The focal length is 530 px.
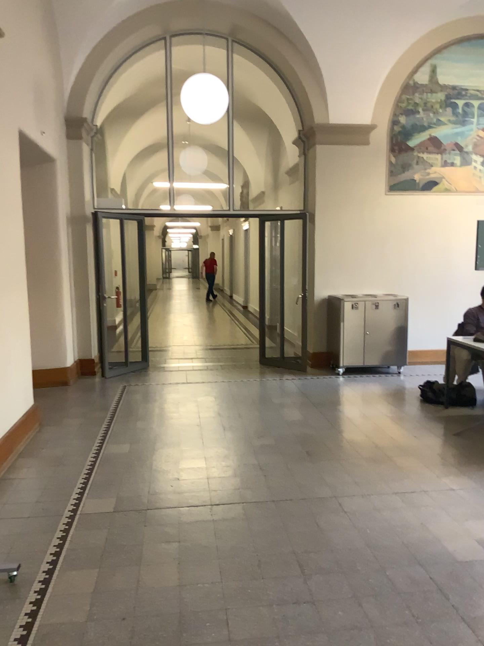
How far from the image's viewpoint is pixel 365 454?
413 centimetres

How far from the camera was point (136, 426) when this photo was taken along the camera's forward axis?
4.78 meters

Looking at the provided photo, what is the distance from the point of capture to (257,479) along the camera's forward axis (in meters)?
3.71

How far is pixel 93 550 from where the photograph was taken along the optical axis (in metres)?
2.84

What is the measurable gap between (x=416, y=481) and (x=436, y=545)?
812 millimetres

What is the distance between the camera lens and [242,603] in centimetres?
240

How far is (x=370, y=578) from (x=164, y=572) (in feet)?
3.30

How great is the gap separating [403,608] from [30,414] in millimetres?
3349

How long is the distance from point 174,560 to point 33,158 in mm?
3647

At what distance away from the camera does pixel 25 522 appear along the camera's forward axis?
313 centimetres

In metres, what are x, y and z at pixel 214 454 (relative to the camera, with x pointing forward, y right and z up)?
(4.17, -0.21, -1.08)

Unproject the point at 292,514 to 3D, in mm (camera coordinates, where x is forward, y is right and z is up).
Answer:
(3197, 308, -1190)

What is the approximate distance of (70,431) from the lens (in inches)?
183

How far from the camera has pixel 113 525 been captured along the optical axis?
10.2 feet

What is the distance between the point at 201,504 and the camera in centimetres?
334

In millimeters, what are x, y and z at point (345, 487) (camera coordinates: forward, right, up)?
(3568, 698, -1142)
